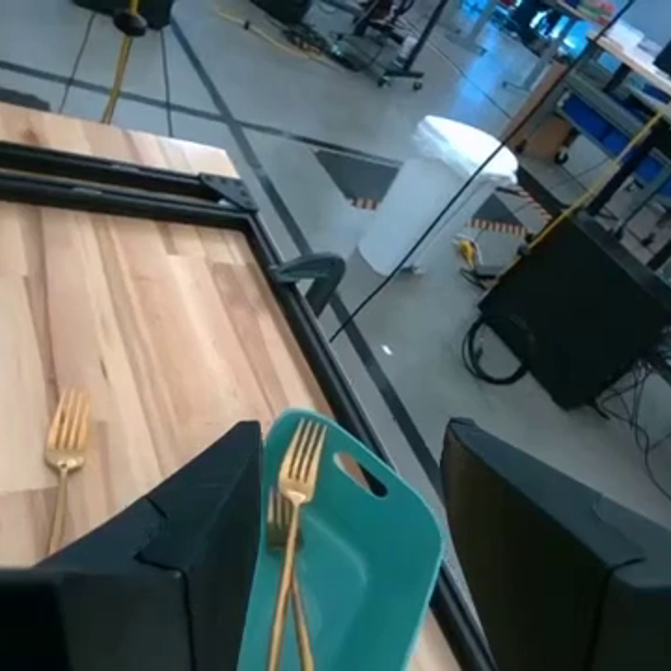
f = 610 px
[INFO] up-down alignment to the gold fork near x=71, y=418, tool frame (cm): 15.2 down
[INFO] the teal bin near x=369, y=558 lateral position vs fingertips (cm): 4.0 to the right
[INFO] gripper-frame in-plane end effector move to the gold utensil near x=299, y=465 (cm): 1.3 to the left and 18.2 down
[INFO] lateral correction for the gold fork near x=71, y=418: left
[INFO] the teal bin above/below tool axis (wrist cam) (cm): 25.6 down
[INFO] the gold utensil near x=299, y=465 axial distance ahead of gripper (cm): 28.1
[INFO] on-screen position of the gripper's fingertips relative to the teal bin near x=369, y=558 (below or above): above
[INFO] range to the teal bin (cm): 45.2
